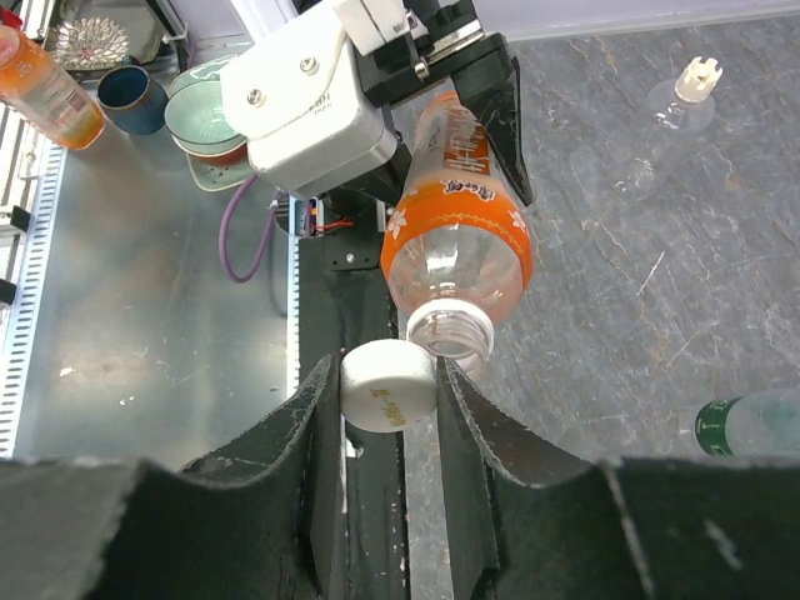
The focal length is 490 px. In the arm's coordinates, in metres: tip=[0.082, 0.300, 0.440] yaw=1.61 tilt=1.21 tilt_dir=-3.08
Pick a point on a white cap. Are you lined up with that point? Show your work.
White cap: pixel (389, 385)
Where the gripper would land, going straight down: (391, 369)
Error right in the picture ≈ 0.001 m
Error up in the picture ≈ -0.007 m
Picture right, in the arm's axes = (cos(yaw), sin(yaw)) = (cos(1.61), sin(1.61)) = (-0.039, 0.999)
Picture up, in the arm's axes = (-sin(yaw), cos(yaw)) = (-0.999, -0.039)
Move = error right · picture right + error up · picture up = 0.001 · (-0.039, 0.999) + (-0.007) · (-0.999, -0.039) = (0.007, 0.001) m
Target = tip + move = (0.082, 0.300) + (0.007, 0.001) = (0.089, 0.301) m
Distance to move = √(0.007² + 0.001²) = 0.007 m
Lined up (within 0.02 m)? 0.007 < 0.02, so yes
